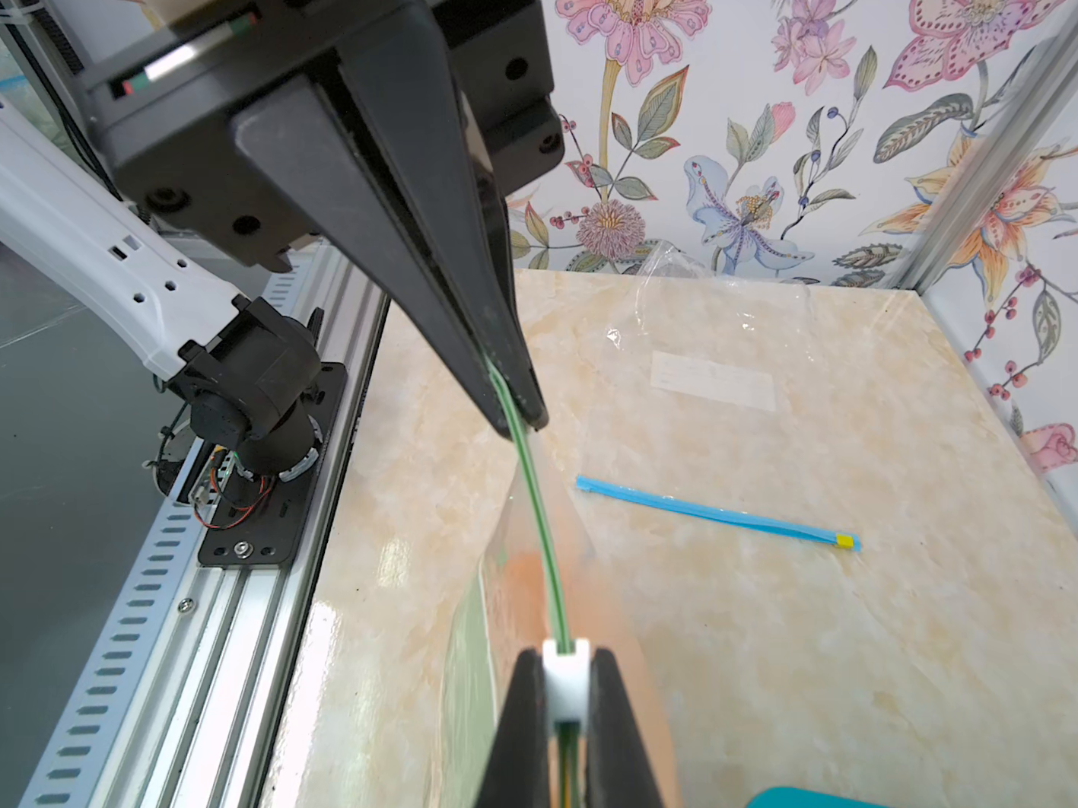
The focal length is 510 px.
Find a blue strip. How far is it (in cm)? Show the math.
Pixel: (788, 529)
Endpoints: (576, 483), (836, 539)
Apparent size = sqrt((836 - 576)^2 + (539 - 483)^2) = 266 px
Real size ≈ 24.2 cm
Distance = focal length * real size / apparent size = 510 * 24.2 / 266 = 46.4 cm
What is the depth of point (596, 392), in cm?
54.7
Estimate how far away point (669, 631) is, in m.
0.407
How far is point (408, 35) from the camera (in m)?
0.101
